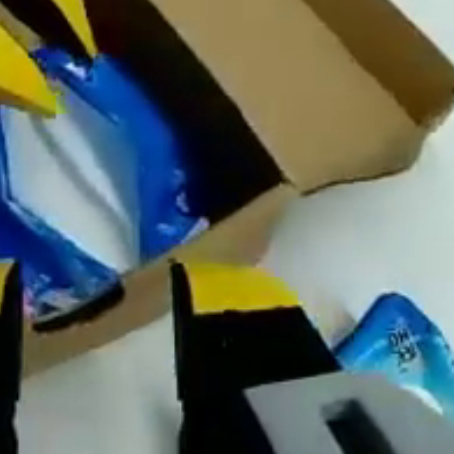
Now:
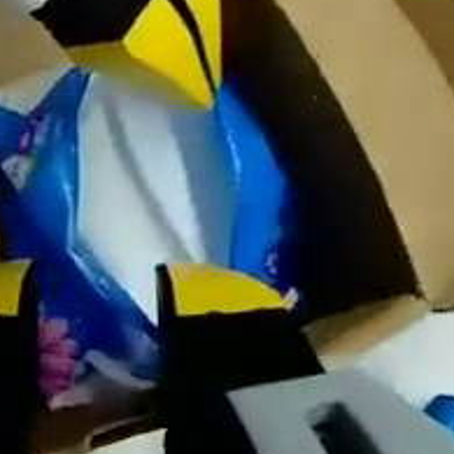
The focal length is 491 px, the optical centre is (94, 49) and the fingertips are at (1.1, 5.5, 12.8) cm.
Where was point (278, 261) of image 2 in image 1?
[186, 199]
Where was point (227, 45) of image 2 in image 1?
[100, 30]
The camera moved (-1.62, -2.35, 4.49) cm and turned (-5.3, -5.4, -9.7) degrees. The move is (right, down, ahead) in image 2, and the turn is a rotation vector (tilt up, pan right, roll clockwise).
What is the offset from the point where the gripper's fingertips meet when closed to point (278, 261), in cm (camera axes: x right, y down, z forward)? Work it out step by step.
Same point in image 1: (186, 199)
Lens distortion: too large to triangulate
Depth by eye ≈ 13.7 cm
Right of the camera ≈ 5.8 cm
Down from the camera ≈ 6.7 cm
From the fingertips = (right, down, depth) − fingertips = (5.8, 6.7, 13.7) − (1.1, 5.5, 12.8) = (4.7, 1.2, 0.9) cm
Between the fingers? maybe
